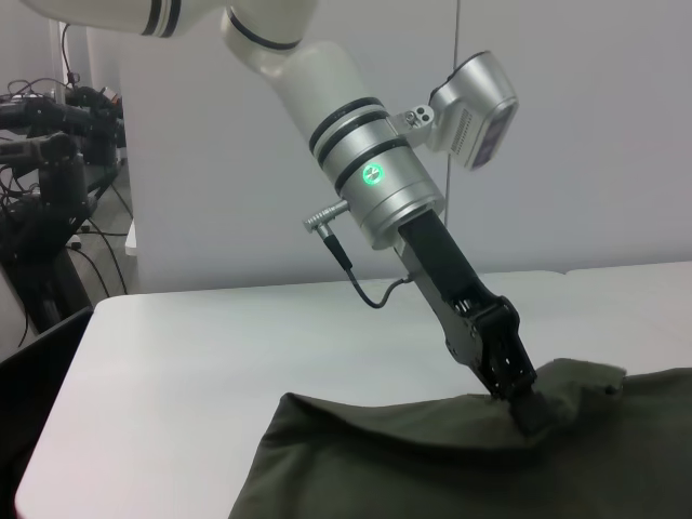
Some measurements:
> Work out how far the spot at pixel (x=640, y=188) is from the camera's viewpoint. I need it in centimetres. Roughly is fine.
92 cm
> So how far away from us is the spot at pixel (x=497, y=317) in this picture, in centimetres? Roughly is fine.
43 cm
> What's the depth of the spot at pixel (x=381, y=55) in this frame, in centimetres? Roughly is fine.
79 cm
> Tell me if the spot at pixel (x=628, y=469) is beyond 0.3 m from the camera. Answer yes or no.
yes
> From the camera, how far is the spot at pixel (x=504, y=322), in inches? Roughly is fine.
17 in
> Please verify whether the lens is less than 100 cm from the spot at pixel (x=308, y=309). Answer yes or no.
yes
